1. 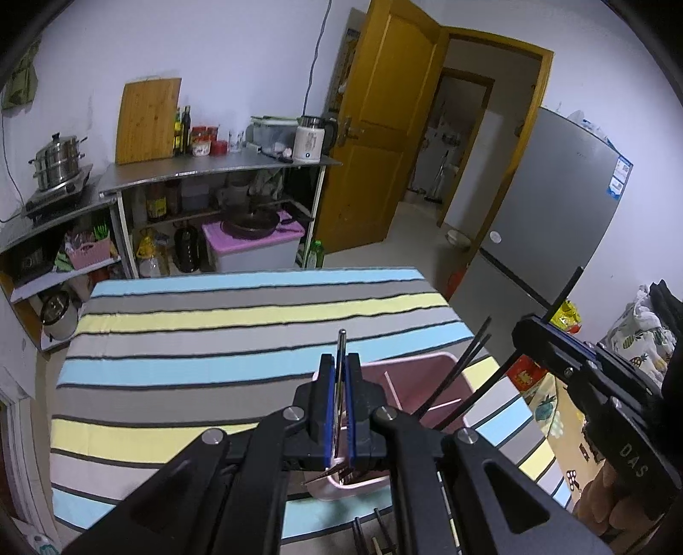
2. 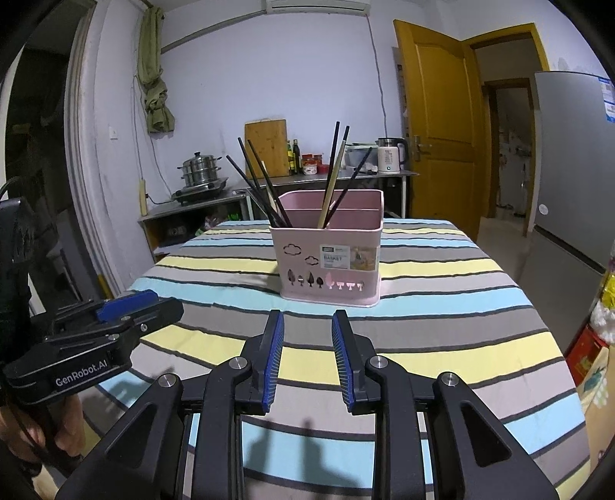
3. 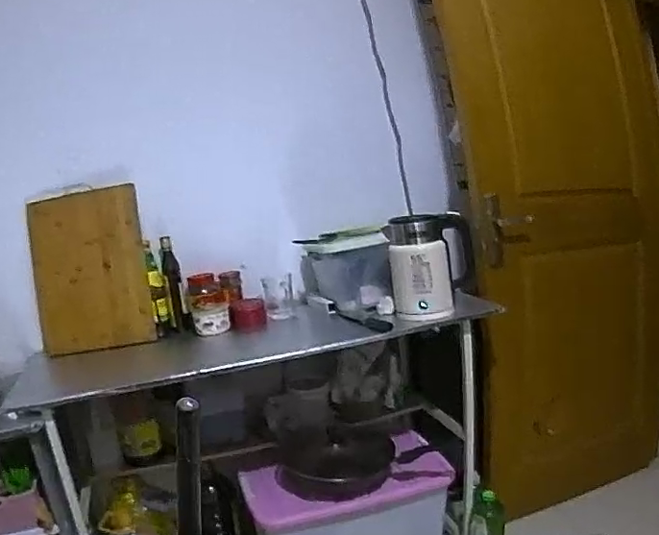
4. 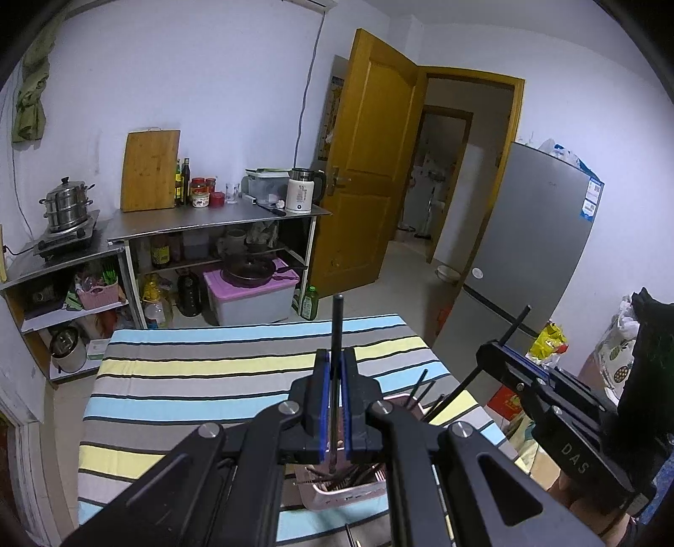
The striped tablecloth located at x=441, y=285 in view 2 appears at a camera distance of 32 cm.
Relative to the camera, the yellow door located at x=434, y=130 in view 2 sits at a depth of 134 cm.
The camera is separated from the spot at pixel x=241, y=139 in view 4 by 129 cm.
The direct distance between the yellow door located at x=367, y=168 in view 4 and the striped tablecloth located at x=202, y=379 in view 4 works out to 161 cm.
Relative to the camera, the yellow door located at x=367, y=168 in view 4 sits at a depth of 160 cm.
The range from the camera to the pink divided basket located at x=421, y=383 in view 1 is 26 cm.
